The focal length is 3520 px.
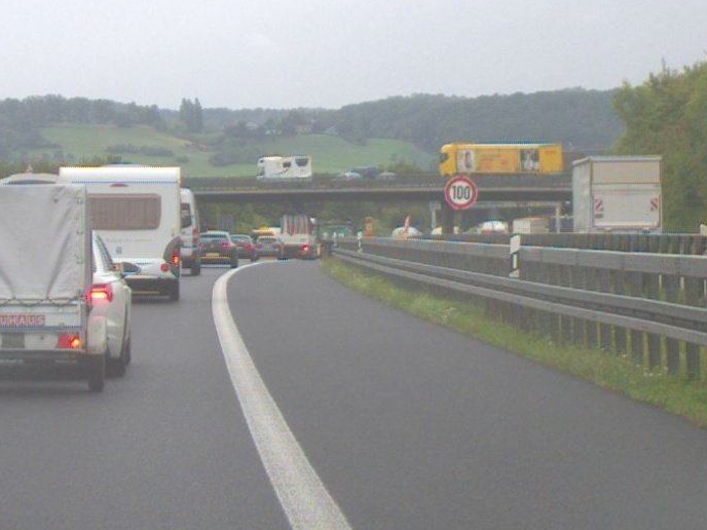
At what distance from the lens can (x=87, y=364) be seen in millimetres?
30168

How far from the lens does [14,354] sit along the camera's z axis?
99.2ft

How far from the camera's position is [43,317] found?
29346mm

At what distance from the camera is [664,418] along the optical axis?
87.1 ft

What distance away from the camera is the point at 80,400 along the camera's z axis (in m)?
29.2

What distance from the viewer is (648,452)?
22.9 meters

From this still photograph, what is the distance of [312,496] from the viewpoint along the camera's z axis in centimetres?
1910

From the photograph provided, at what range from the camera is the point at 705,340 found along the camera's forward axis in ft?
111
